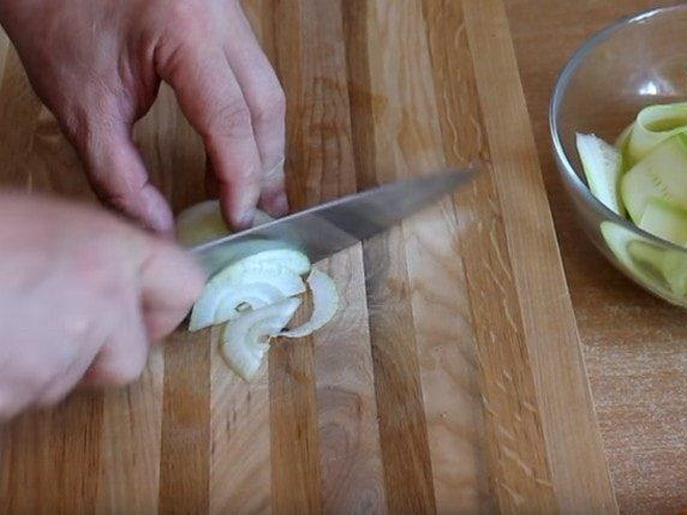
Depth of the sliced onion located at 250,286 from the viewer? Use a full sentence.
The scene depth at the sliced onion located at 250,286 is 86.7 centimetres.
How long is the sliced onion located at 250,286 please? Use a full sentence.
The actual length of the sliced onion located at 250,286 is close to 6.9 centimetres.
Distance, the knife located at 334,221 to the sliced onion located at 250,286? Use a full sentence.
The sliced onion located at 250,286 lies at a distance from the knife located at 334,221 of about 5.7 centimetres.
